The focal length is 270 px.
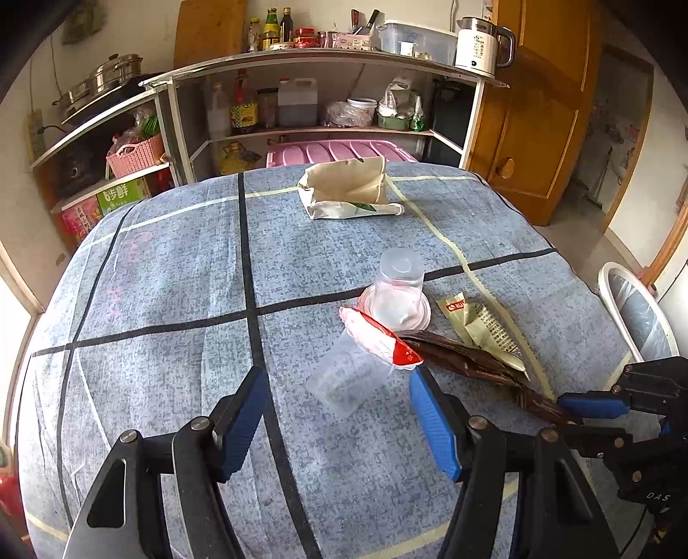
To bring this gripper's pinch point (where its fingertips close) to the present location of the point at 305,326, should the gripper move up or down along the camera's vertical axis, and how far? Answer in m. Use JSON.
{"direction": "up", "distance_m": 0.019}

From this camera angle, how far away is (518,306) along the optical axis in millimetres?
174

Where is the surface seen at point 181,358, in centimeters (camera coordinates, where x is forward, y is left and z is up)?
(13.7, 9.7, -3.5)

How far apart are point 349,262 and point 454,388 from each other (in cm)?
11.6

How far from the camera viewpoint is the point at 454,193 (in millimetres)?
283

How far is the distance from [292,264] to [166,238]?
0.14 metres

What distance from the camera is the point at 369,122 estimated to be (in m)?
0.93

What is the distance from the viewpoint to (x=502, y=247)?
221mm

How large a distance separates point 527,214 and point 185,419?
5.558 feet

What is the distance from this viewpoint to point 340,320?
0.16 meters

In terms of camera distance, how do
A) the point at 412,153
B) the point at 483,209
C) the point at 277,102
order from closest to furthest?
1. the point at 483,209
2. the point at 277,102
3. the point at 412,153

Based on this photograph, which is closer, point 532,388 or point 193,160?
point 532,388

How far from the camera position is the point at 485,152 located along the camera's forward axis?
0.93 meters

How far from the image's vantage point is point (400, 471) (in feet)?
0.35

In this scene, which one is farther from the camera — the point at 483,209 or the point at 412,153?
the point at 412,153

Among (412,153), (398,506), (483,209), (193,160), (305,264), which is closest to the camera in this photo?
(398,506)

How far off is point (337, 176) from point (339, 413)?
0.19 m

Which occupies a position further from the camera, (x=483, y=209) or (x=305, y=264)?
(x=483, y=209)

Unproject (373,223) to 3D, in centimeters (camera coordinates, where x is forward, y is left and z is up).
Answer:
(23.0, -2.9, 6.9)

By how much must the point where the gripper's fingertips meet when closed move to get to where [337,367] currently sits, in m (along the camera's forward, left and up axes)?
(0.012, 0.002, -0.002)

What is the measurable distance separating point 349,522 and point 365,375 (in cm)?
7.9

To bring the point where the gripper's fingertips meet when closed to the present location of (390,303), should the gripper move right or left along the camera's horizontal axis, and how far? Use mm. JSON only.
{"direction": "right", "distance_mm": 33}

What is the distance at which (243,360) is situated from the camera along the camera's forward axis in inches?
5.57

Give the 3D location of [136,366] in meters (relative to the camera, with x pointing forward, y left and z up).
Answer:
(0.129, 0.132, -0.042)

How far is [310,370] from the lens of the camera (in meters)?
0.14

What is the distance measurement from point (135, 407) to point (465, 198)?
372mm

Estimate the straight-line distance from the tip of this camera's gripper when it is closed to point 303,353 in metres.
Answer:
0.03
